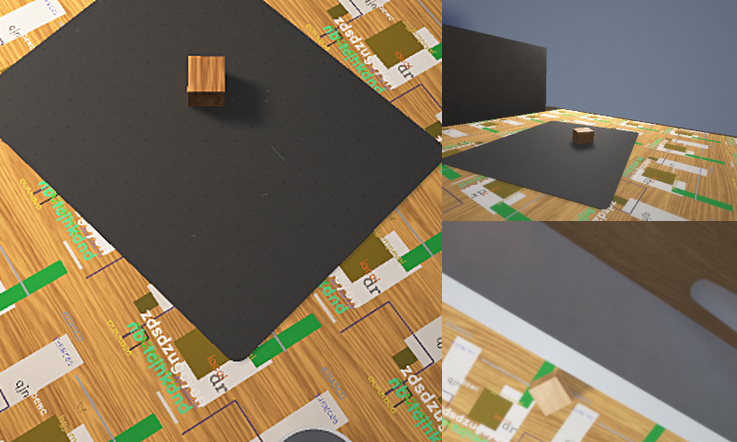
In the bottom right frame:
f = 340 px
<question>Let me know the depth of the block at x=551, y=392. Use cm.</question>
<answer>43.1 cm.</answer>
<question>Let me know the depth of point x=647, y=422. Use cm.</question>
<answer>47.1 cm.</answer>
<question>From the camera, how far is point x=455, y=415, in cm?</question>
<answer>46.6 cm.</answer>
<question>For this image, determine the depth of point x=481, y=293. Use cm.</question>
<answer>27.3 cm.</answer>
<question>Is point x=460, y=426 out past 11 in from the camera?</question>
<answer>Yes.</answer>
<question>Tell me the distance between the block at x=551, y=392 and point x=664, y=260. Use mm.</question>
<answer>924 mm.</answer>
